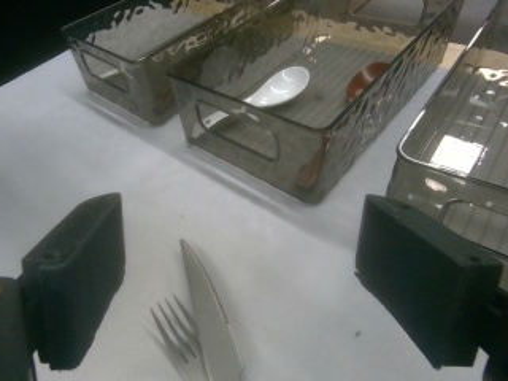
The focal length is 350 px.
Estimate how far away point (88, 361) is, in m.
0.219
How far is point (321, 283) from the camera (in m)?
0.229
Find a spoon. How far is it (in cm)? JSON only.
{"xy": [284, 84], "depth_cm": 35.2}
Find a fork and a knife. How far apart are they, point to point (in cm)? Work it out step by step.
Fork: at (184, 353), depth: about 21.2 cm
Knife: at (223, 361), depth: about 19.3 cm
Difference in the image plane: about 2.3 cm
Depth difference = 21.2 - 19.3 = 1.9 cm
Distance = sqrt(difference in the image plane^2 + depth difference^2) = sqrt(2.3^2 + 1.9^2) = 3.0 cm
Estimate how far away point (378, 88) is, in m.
0.250
